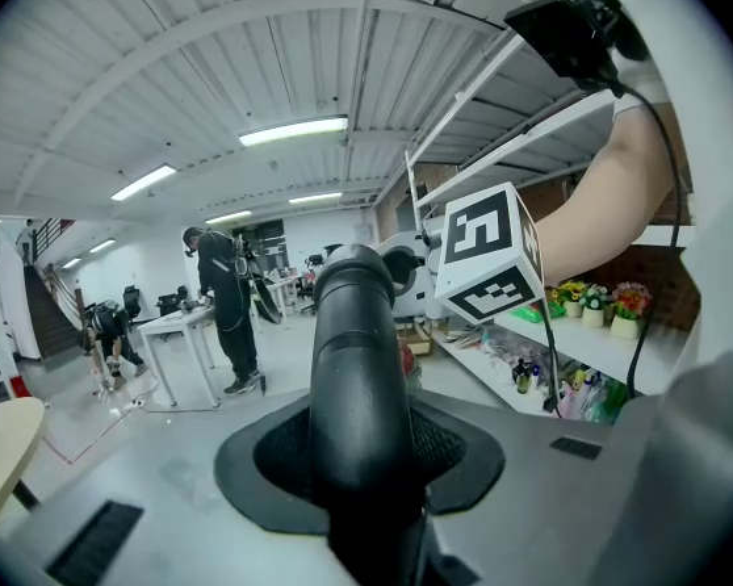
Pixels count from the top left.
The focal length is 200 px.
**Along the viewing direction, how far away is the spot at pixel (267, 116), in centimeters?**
Depth: 172 centimeters.

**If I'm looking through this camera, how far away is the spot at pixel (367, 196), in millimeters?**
Somewhere near 4731 millimeters.

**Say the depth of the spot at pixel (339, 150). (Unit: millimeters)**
Around 2978 millimeters.

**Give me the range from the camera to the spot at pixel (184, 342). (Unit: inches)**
I'd estimate 107 inches.

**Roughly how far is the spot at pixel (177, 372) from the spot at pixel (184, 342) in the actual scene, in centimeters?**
About 139 centimeters, straight-line.

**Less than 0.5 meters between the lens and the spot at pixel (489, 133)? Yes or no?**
no

